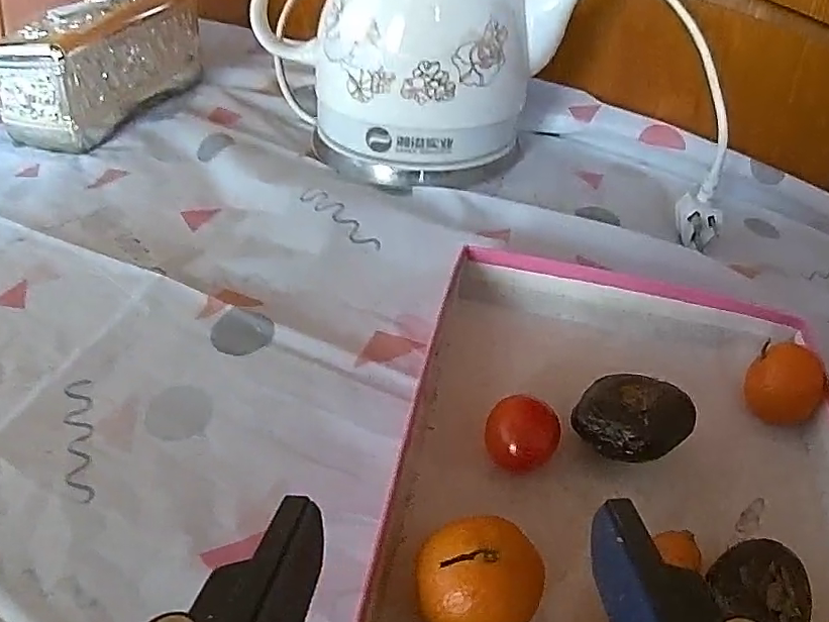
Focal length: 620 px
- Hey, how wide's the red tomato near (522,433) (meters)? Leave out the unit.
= 0.029
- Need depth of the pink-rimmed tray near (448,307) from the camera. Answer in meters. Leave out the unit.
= 0.273
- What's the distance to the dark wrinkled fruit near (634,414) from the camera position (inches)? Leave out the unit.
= 9.1
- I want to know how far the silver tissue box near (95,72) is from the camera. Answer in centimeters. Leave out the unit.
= 39.1
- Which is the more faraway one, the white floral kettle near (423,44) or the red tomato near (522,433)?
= white floral kettle
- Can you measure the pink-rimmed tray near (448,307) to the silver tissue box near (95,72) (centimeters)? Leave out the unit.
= 35.9
